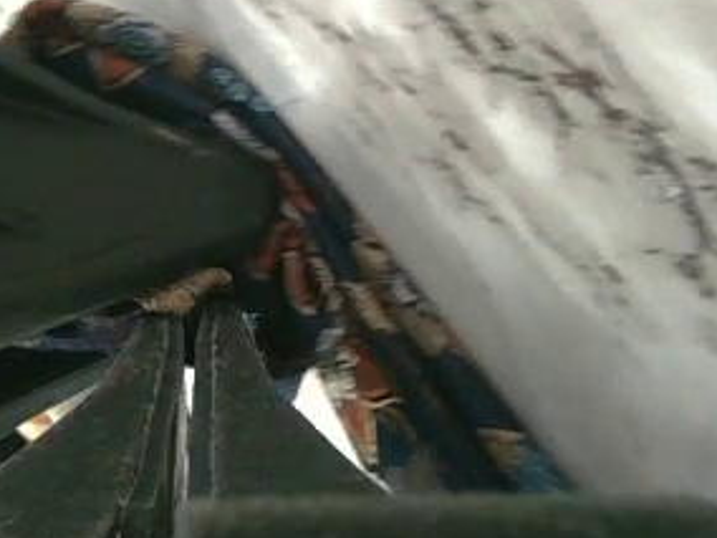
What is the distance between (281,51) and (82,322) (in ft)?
0.170

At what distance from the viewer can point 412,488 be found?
14.5cm

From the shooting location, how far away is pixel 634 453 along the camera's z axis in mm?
116

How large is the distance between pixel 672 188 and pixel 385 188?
48mm

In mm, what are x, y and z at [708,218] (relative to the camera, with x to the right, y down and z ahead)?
(29, -4, 86)

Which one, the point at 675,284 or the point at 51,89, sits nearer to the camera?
the point at 675,284

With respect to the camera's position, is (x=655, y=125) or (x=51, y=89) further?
(x=51, y=89)

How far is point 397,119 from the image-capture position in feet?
0.386

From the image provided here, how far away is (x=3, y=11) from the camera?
24.6 centimetres

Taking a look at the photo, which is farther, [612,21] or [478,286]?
[478,286]

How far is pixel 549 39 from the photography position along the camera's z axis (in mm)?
89

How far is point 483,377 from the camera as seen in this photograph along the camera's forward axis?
0.135m

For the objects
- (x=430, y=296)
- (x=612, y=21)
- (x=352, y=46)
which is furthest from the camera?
(x=430, y=296)

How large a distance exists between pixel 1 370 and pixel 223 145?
1.90 inches

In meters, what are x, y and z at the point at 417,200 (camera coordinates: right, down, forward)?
(0.007, -0.009, 0.124)

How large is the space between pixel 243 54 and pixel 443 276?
0.044 m

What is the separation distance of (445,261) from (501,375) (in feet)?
0.056

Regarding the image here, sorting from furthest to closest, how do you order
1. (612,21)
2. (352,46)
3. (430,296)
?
(430,296) → (352,46) → (612,21)

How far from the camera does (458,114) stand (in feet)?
0.350

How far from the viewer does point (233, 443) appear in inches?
3.58

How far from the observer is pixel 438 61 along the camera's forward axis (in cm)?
10.4

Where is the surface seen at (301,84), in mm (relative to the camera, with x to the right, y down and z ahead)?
(-8, -25, 132)

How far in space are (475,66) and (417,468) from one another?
66mm
